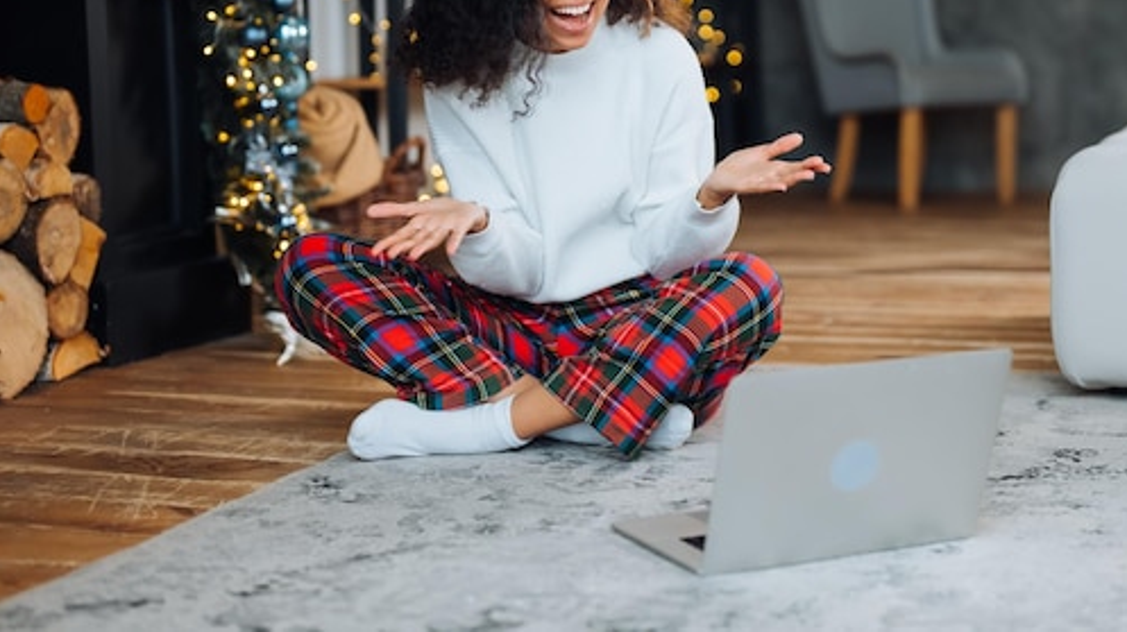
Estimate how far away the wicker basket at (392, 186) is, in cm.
397.1
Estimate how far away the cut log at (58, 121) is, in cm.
295.1
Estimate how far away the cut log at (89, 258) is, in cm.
300.0
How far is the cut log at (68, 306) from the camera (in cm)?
293.9
